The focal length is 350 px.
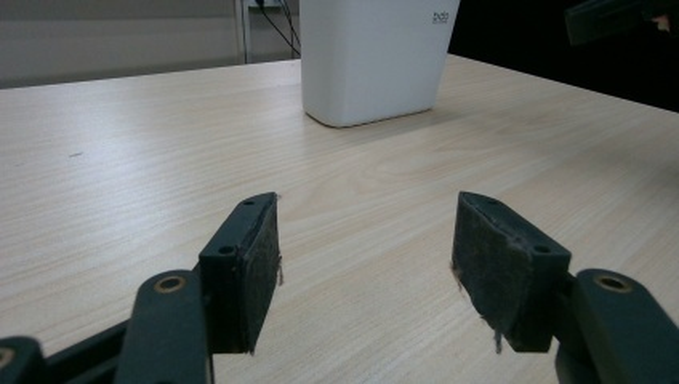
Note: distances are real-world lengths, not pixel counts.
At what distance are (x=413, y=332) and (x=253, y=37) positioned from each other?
1642mm

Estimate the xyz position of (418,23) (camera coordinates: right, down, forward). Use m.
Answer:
(0.069, -0.147, 0.301)

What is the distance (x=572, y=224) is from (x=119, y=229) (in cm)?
26.6

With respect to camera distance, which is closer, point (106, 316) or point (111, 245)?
point (106, 316)

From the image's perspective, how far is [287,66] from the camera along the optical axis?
496 millimetres

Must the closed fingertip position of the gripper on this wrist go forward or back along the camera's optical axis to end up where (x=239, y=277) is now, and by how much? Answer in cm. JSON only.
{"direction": "back", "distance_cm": 4.2}

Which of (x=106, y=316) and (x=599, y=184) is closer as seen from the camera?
(x=106, y=316)

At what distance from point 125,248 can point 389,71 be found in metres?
0.25

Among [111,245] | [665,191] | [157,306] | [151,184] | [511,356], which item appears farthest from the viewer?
[665,191]

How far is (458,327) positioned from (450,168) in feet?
0.48

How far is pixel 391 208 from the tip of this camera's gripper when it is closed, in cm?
10.8

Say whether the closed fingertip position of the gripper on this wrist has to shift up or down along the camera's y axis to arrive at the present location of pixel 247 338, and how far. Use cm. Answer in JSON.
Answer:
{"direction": "down", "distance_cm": 2.4}

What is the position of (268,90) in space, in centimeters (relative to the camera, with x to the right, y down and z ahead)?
(-8.3, -11.7, 40.1)

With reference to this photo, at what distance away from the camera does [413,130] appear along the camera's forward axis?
325 millimetres

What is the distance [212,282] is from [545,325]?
70mm

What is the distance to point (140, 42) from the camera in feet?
4.05

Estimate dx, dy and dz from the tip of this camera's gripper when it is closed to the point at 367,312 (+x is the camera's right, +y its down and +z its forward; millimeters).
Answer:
(3, 46, 39)

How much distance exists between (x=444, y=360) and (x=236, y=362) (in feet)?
0.26

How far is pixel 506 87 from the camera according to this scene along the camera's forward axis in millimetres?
464

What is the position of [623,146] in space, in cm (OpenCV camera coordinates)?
(26.3, -4.2, 32.0)

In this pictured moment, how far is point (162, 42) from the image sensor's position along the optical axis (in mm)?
1286

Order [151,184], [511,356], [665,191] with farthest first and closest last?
1. [665,191]
2. [151,184]
3. [511,356]

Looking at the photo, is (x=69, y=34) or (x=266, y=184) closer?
(x=266, y=184)

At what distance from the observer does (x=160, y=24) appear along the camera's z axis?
4.113 feet

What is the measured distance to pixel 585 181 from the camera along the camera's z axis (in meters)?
0.26

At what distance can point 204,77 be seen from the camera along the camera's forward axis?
1.412 feet

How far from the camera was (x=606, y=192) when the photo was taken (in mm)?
249
